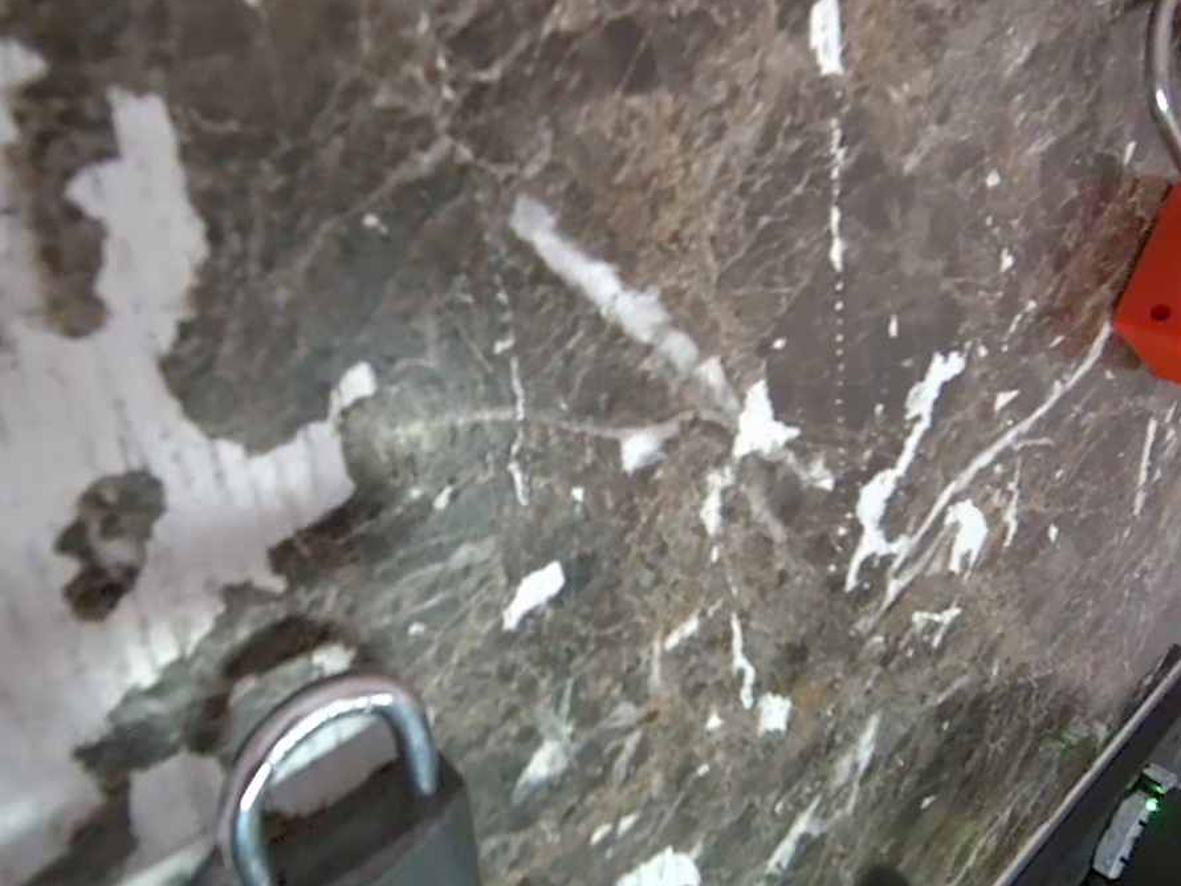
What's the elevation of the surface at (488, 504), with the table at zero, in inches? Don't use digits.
Zero inches
